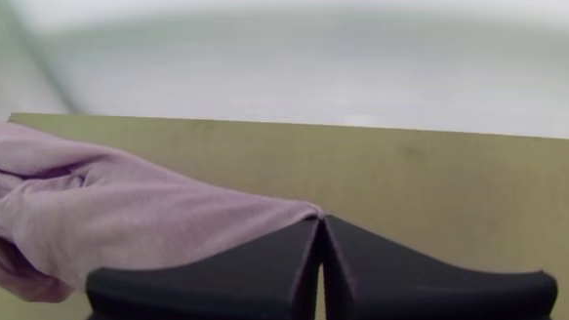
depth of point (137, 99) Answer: about 63.4 cm
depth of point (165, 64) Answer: about 54.5 cm
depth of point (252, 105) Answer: about 59.5 cm
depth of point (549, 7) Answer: about 31.9 cm
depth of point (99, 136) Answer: about 52.8 cm
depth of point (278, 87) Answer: about 54.7 cm
